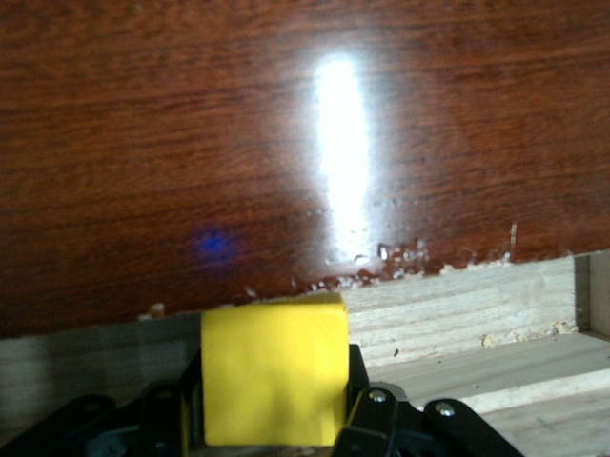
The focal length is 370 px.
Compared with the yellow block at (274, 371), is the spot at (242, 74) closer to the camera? Yes
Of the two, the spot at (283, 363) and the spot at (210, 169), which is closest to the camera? spot at (210, 169)
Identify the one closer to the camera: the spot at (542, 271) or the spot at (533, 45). spot at (533, 45)
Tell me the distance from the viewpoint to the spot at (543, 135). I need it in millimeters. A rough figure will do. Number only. 98
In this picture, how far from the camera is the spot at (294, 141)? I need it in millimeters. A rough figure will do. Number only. 86
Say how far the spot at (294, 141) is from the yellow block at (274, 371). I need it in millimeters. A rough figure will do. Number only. 80
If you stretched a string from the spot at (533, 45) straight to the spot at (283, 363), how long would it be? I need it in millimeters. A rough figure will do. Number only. 120
